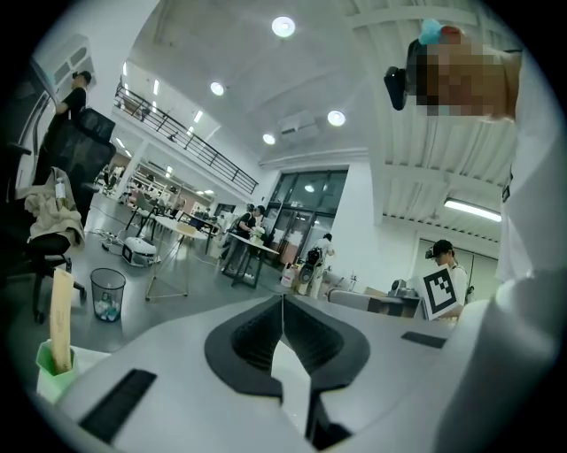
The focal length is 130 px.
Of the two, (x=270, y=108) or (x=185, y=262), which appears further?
(x=270, y=108)

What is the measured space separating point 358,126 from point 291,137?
9.615 feet

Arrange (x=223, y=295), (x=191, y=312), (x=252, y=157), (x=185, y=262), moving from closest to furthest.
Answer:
(x=191, y=312)
(x=223, y=295)
(x=185, y=262)
(x=252, y=157)

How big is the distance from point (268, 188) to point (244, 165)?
1.947 m

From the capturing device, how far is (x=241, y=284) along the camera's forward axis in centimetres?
227.7

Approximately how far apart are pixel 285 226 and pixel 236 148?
16.334 feet

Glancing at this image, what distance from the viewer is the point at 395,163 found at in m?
1.614

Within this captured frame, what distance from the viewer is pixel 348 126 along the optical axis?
3.894 metres

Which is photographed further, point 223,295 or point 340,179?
point 340,179

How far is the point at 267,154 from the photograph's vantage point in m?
7.169

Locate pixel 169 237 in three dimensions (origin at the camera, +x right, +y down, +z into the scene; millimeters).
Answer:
(-2996, 218, 2865)

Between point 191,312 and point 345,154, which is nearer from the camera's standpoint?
point 191,312

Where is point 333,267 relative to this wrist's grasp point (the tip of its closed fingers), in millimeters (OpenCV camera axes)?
(1392, 1043, 3487)

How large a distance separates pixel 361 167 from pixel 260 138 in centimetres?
513.3

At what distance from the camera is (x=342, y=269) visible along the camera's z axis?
3.435m

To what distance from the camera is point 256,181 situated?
24.400 ft

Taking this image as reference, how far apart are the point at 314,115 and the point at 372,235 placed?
477.0 cm

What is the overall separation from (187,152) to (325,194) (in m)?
5.978

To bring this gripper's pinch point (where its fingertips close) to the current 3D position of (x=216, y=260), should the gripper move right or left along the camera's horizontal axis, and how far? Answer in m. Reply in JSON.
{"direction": "left", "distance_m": 1.692}

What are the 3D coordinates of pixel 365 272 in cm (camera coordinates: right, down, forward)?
(209.4, 113.3, 305.5)

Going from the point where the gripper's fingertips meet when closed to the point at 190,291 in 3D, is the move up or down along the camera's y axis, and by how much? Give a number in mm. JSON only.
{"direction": "down", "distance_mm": 681}

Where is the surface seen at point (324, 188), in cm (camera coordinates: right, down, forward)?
(168.8, -169.4, 533.0)

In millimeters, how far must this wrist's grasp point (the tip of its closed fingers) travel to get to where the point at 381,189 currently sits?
2703

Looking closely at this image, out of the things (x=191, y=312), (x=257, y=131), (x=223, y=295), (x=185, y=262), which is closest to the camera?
(x=191, y=312)

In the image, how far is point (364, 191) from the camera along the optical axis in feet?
12.484

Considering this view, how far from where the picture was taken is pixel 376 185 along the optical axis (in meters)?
2.003

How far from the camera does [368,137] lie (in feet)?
4.245
